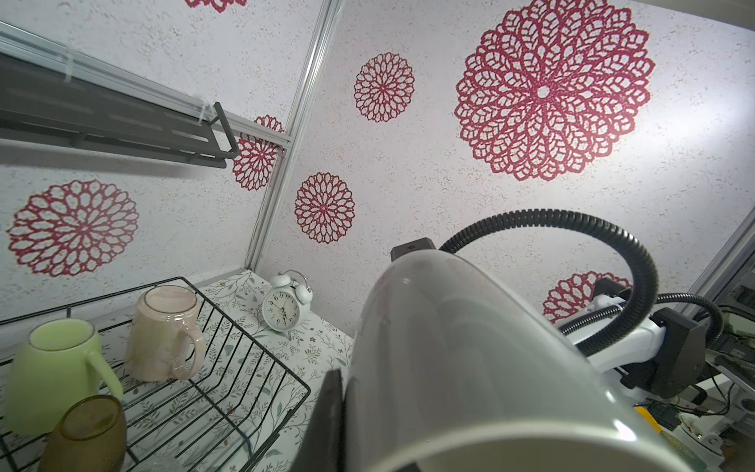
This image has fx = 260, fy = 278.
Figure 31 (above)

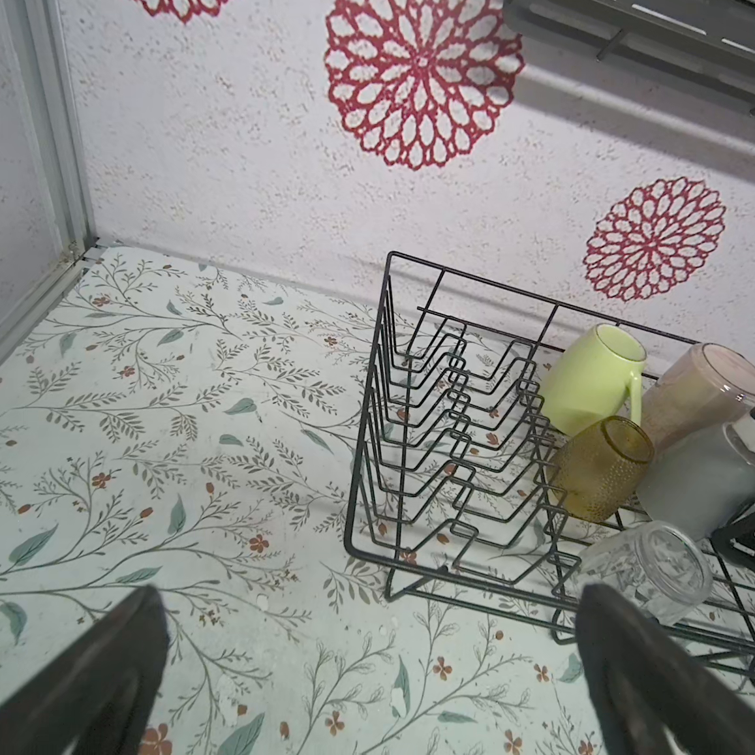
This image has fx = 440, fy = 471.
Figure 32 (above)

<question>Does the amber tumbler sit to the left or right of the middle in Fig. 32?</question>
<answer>Right</answer>
